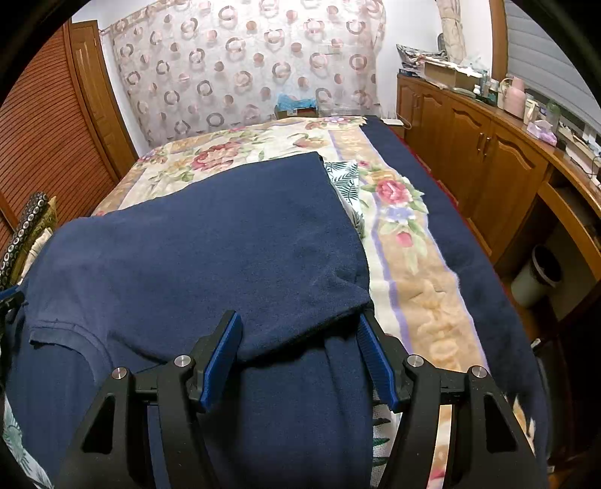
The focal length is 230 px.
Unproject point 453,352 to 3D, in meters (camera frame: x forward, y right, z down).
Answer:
(0.345, 0.291, 0.179)

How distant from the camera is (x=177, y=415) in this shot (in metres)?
0.047

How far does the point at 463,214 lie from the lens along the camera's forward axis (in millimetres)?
1071

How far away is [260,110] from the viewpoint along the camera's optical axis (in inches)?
62.01

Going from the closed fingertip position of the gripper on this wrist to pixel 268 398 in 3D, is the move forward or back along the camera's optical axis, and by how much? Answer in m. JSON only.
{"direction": "back", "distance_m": 0.034}

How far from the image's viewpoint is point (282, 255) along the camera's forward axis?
5.97 inches

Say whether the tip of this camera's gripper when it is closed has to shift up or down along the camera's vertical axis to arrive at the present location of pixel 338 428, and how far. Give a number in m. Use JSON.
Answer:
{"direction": "down", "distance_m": 0.038}

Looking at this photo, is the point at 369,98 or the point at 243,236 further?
the point at 369,98

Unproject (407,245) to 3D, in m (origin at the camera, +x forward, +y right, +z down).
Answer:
(0.518, 0.258, -0.029)

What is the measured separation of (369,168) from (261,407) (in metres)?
0.796

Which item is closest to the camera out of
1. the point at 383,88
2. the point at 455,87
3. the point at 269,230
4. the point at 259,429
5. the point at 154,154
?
the point at 259,429

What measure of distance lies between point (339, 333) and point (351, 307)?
1.6 centimetres

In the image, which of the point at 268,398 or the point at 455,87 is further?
the point at 455,87

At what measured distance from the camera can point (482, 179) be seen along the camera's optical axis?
32.88 inches

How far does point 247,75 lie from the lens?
134.2 cm

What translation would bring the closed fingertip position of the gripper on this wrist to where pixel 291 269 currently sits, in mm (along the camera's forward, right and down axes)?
(13, -6, -29)

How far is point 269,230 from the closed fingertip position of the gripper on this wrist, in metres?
0.073

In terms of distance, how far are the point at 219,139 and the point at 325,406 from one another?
1.314 metres

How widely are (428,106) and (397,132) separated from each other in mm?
432

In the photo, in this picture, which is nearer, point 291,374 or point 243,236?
point 291,374

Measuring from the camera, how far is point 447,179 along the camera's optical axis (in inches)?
45.46

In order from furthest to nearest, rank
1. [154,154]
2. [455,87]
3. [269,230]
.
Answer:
[154,154], [455,87], [269,230]

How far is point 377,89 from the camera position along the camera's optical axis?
1418 millimetres

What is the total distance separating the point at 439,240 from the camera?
519 millimetres

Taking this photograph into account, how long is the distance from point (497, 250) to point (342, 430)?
119.2cm

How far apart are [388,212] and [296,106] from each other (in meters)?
1.320

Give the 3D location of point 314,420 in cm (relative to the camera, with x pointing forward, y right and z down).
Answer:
(8.6, 0.7, 7.2)
